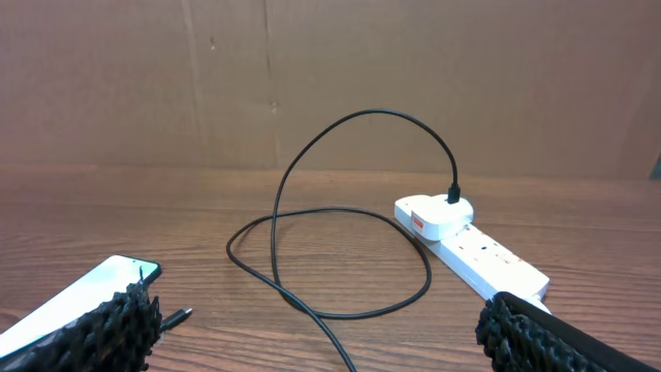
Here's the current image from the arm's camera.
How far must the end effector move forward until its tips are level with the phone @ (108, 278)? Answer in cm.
Roughly 21.6 centimetres ahead of the tips.
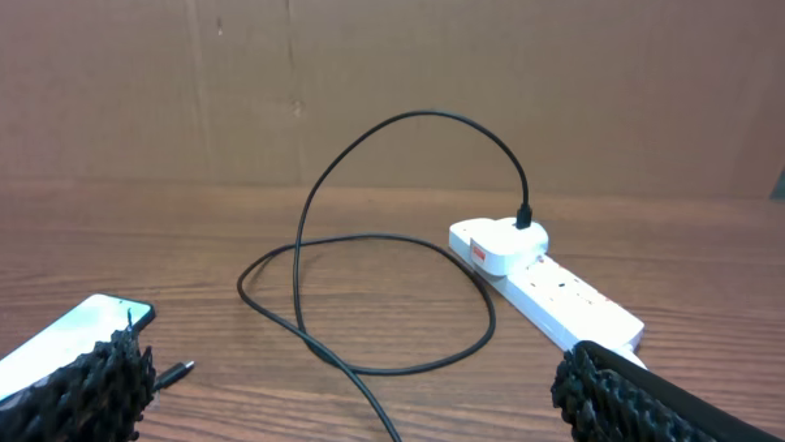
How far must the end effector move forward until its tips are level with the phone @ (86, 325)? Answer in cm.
Roughly 21.3 centimetres ahead of the tips.
